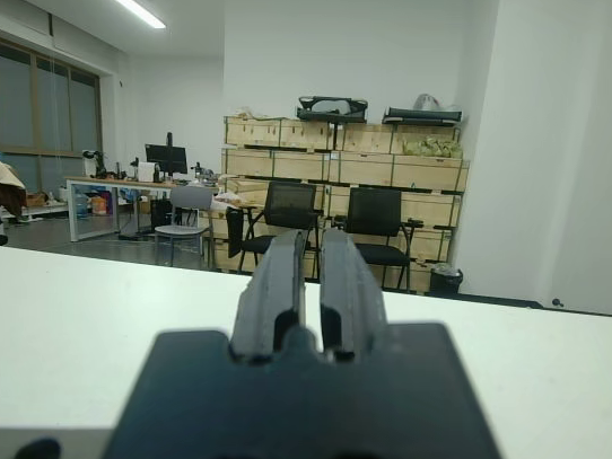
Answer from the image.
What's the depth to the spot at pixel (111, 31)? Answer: Estimated at 414.2 cm.
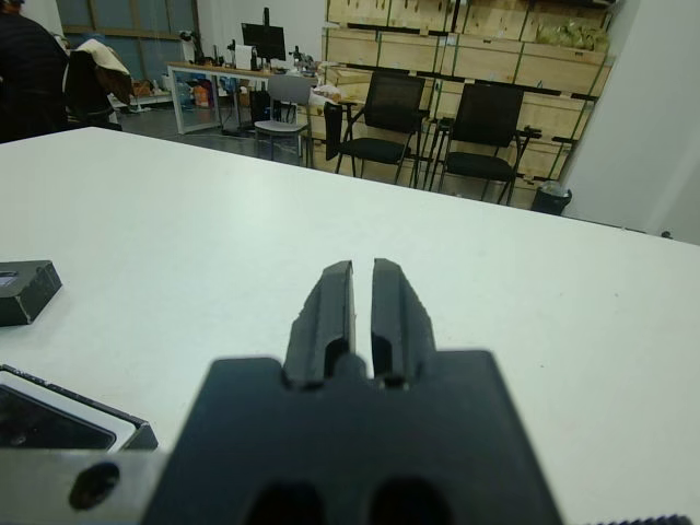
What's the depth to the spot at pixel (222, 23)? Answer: Estimated at 368.3 cm.
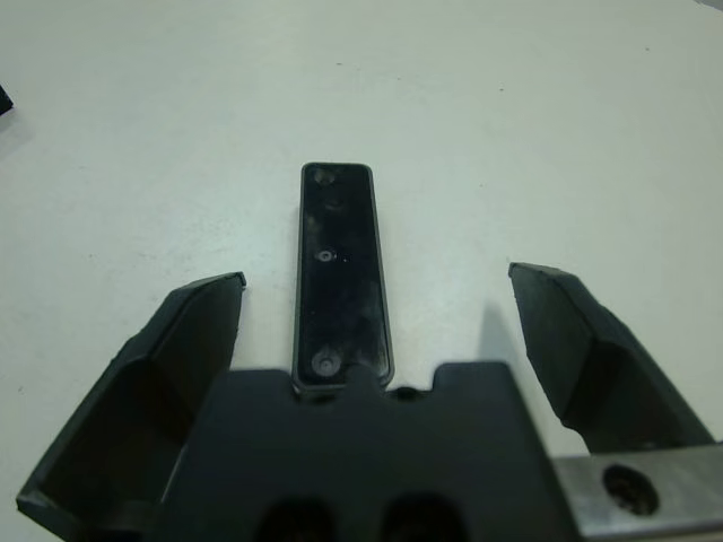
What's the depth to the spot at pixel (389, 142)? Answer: Estimated at 17.2 cm.
